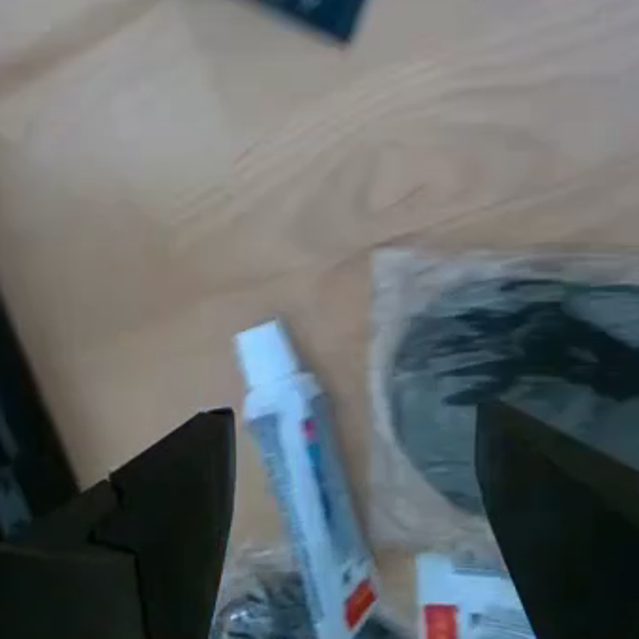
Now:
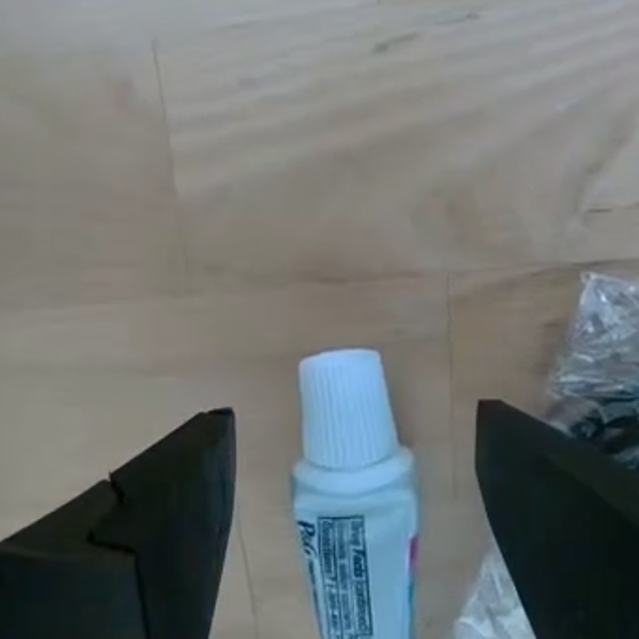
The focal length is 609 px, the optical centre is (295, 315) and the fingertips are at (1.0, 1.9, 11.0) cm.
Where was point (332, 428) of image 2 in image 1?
[254, 365]
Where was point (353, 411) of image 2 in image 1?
[265, 354]
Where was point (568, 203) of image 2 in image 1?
[359, 212]
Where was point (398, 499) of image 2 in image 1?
[293, 397]
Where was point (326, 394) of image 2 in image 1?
[251, 350]
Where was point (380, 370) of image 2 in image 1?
[280, 330]
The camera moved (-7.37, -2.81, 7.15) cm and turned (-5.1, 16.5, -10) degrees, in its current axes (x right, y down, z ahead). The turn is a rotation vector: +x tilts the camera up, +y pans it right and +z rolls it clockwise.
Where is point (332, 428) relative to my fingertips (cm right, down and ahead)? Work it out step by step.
Match in image 1: (254, 365)
Lens distortion: small
Without the rotation = (254, 365) rotated by (5.1, -16.5, 10) degrees = (66, 288)
Parallax in x = 66 − 332 = -266 px
Pixels from centre = 66 − 295 = -229 px
Depth = (focal length × move right − pixels from centre × move ahead) / parallax = (609 × (-7.37) − (-229) × 7.15) / (-266) = (-4488.33 − (-1637.35)) / (-266) = -2850.98 / (-266) = 10.7 cm
Right of the camera = (x − centre x) × depth / focal length = (332 − 295) × 10.7 / 609 = 0.7 cm
Down from the camera = (y − centre y) × depth / focal length = (428 − 315) × 10.7 / 609 = 2.0 cm
From the fingertips = (right, down, depth) − fingertips = (0.7, 2.0, 10.7) − (1.0, 1.9, 11.0) = (-0.3, 0.1, -0.3) cm
Between the fingers? yes
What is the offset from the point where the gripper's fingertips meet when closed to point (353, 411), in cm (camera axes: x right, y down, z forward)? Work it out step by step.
Match in image 1: (265, 354)
Lens distortion: small
Without the rotation = (265, 354) rotated by (5.1, -16.5, 10) degrees = (80, 278)
Parallax in x = 80 − 353 = -273 px
Pixels from centre = 80 − 295 = -215 px
Depth = (focal length × move right − pixels from centre × move ahead) / parallax = (609 × (-7.37) − (-215) × 7.15) / (-273) = (-4488.33 − (-1537.25)) / (-273) = -2951.08 / (-273) = 10.8 cm
Right of the camera = (x − centre x) × depth / focal length = (353 − 295) × 10.8 / 609 = 1.0 cm
Down from the camera = (y − centre y) × depth / focal length = (411 − 315) × 10.8 / 609 = 1.7 cm
From the fingertips = (right, down, depth) − fingertips = (1.0, 1.7, 10.8) − (1.0, 1.9, 11.0) = (0.0, -0.2, -0.2) cm
Between the fingers? yes
